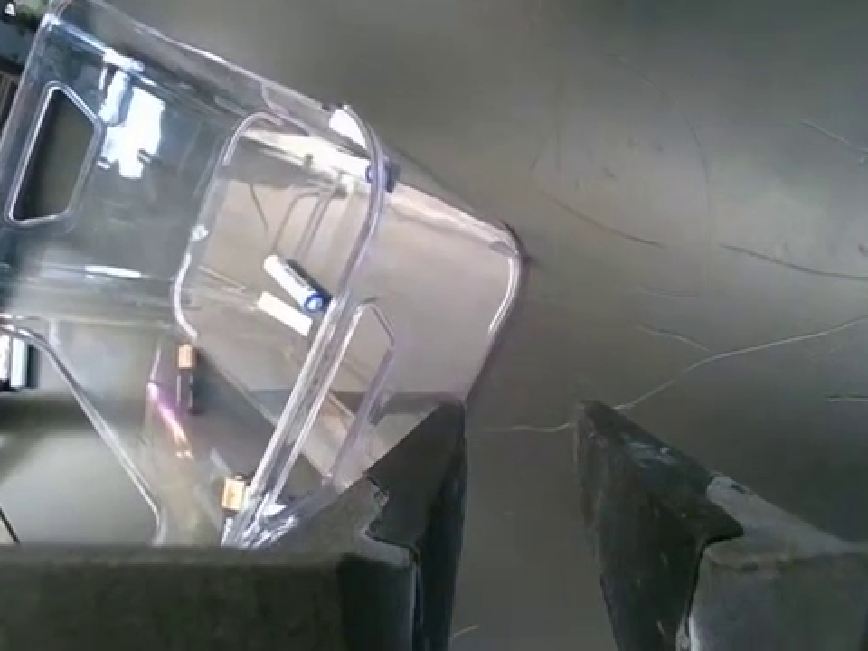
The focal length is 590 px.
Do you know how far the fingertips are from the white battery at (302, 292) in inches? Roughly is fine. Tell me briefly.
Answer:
9 inches, roughly.
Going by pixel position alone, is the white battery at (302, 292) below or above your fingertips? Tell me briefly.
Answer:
In the shot, the white battery at (302, 292) is above the fingertips.
